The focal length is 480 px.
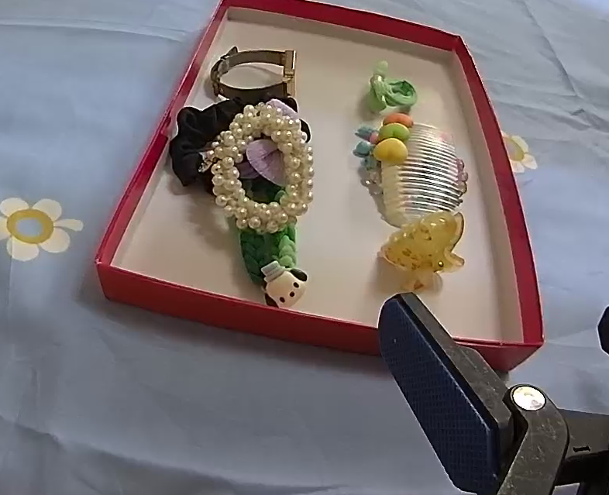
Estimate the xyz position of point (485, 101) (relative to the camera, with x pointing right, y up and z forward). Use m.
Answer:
(0.139, 0.099, 0.327)

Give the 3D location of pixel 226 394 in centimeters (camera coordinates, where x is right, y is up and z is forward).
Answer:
(-3.0, -6.3, 19.6)

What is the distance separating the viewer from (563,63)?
1.434ft

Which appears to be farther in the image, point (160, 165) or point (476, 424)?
point (160, 165)

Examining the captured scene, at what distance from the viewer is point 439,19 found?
0.435m

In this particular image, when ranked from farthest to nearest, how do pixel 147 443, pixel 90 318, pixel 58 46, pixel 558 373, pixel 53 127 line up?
pixel 58 46
pixel 53 127
pixel 558 373
pixel 90 318
pixel 147 443

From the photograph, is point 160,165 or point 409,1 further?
point 409,1

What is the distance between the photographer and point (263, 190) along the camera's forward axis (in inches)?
9.94

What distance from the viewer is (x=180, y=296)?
19.6 centimetres

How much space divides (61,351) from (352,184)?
0.186 m

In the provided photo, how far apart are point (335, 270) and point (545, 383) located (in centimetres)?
13.6

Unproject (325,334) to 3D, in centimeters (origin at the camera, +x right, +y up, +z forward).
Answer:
(1.0, -3.7, 20.5)

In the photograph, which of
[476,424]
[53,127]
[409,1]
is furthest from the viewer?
[409,1]

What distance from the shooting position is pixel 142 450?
17.5 cm

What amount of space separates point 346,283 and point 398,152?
89 millimetres

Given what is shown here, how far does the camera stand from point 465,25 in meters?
0.439

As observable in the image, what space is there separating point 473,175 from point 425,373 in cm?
24.1

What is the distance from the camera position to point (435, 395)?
0.316ft

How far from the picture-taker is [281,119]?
0.239 metres

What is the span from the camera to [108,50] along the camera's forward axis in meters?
0.319

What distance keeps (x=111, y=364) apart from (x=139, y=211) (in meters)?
0.083

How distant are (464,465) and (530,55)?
1.531ft
